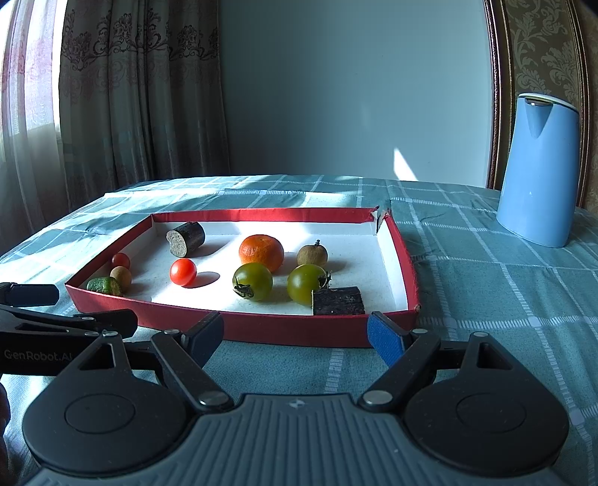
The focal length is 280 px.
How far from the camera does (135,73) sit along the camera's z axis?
30.69 inches

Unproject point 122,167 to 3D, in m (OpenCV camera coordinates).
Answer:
(-0.650, -0.304, 0.865)

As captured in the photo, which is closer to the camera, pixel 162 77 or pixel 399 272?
pixel 399 272

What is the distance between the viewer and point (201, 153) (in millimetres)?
1237

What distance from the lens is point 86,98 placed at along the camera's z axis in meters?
0.706

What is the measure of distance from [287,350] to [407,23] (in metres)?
1.154

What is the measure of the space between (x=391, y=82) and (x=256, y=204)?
808 mm

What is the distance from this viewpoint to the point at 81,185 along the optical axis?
0.797 m

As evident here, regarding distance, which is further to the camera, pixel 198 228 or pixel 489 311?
pixel 198 228

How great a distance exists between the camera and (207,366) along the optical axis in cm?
17.4

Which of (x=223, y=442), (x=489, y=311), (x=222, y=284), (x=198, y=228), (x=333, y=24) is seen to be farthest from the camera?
(x=333, y=24)

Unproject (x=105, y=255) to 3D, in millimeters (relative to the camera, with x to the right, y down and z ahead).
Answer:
(-220, 7, 267)

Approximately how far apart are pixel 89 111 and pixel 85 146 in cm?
13.7

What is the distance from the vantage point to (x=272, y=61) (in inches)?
41.68

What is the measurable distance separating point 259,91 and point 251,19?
40.4 cm

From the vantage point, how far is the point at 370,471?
36mm

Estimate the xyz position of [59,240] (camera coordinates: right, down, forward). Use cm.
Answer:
(-44.2, -1.5, 38.1)

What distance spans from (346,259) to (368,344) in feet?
0.409

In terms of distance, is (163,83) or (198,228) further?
(163,83)

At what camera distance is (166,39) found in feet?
2.652

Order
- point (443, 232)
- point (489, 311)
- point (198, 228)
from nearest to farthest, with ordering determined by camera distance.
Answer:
1. point (489, 311)
2. point (198, 228)
3. point (443, 232)

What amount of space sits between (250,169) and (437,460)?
140.9 centimetres

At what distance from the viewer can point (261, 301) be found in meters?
0.238
